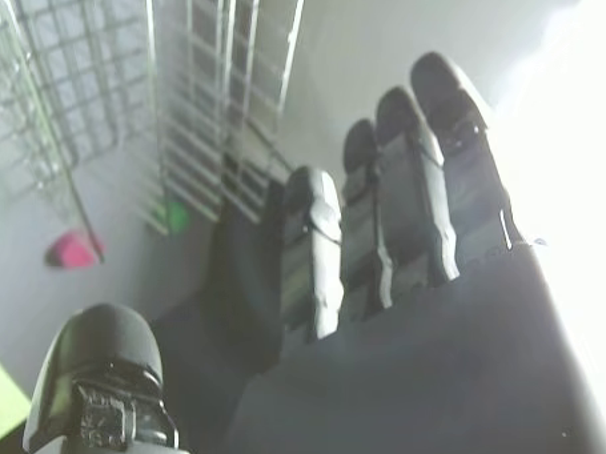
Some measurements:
| camera-to-point at x=3, y=217 distance | 38.1 cm |
| z offset the point at x=133, y=261 from the point at x=572, y=135 | 19.9 cm |
| viewer distance to the point at x=597, y=60 | 32.1 cm |
| estimated depth of the point at x=602, y=1 | 29.4 cm |
| distance the point at x=3, y=217 to the point at x=572, y=135 | 49.7 cm |
| the point at x=514, y=99 to the point at x=133, y=261 straight line | 47.8 cm |
